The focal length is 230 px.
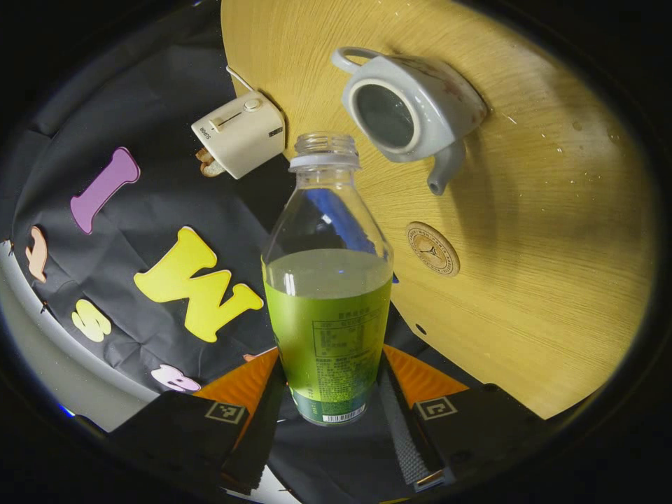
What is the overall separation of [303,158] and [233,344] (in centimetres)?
71.7

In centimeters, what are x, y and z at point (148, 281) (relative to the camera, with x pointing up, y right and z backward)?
(-9.6, -55.9, -47.8)

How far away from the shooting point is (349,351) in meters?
0.088

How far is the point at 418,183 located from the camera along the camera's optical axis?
0.247 meters

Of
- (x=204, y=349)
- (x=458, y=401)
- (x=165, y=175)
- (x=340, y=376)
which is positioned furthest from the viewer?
(x=204, y=349)

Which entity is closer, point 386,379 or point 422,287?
point 386,379

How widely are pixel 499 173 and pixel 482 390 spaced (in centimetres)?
17.8

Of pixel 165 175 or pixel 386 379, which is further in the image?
pixel 165 175

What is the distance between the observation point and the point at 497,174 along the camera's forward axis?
14.0 centimetres

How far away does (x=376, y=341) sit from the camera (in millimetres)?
98

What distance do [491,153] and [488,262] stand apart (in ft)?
0.531

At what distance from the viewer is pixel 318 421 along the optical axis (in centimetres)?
10.8

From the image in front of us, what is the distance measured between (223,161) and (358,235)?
36.6cm

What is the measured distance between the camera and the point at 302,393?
10.3cm

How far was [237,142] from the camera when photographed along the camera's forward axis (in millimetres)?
305

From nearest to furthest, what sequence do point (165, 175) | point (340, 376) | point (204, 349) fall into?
1. point (340, 376)
2. point (165, 175)
3. point (204, 349)

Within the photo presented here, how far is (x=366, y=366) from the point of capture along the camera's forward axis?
0.324 ft

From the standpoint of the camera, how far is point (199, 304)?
1.783 ft

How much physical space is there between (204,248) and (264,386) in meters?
0.543

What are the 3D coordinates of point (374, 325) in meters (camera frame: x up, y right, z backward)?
(-0.037, 0.017, -0.092)

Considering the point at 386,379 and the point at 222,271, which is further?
the point at 222,271

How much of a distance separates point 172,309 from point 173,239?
25.1 cm

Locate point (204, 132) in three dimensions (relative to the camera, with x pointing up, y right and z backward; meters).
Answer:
(0.234, -0.222, -0.275)
